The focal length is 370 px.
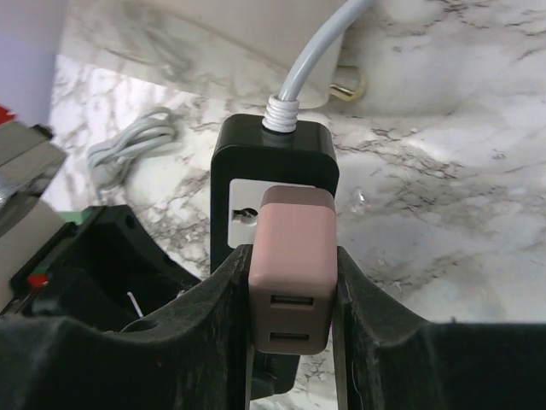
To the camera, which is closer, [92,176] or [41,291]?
[41,291]

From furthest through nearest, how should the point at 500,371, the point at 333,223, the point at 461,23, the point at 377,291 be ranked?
the point at 461,23 → the point at 333,223 → the point at 377,291 → the point at 500,371

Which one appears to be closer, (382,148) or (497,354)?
(497,354)

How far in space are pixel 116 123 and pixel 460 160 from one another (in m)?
0.470

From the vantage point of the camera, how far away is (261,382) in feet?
0.645

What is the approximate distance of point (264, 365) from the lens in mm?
200

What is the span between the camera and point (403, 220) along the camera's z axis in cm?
24.7

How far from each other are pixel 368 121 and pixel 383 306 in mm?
211

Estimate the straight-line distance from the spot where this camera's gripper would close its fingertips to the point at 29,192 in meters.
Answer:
0.106

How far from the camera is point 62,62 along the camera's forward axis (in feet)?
2.290

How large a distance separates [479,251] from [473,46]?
12.9 centimetres

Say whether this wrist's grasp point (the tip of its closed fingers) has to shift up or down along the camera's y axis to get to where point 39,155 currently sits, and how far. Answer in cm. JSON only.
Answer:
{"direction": "up", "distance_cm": 3.9}

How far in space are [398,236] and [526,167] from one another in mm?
88

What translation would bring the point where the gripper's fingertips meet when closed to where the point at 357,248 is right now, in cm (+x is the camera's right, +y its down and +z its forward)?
(5.4, 1.2, 12.1)

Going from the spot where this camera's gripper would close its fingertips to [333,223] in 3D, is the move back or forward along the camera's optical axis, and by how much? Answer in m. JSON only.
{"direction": "back", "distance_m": 0.025}

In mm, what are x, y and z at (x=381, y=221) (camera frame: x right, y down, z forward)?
(78, 12, 258)

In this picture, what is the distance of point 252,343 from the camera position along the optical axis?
0.415ft

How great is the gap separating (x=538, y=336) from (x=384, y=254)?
23.2 cm

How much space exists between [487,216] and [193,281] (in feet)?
0.598

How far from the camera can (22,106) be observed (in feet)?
2.403

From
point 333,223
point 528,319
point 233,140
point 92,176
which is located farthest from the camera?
point 92,176

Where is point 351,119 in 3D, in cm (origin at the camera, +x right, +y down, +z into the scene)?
(6.1, -6.6, 28.1)

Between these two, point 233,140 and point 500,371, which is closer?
point 500,371

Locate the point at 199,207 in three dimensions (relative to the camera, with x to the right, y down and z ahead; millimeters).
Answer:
(-77, 3, 399)

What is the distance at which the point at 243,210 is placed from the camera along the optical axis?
16.0 centimetres

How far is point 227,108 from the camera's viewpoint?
1.248 ft

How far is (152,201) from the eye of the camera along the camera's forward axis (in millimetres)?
462
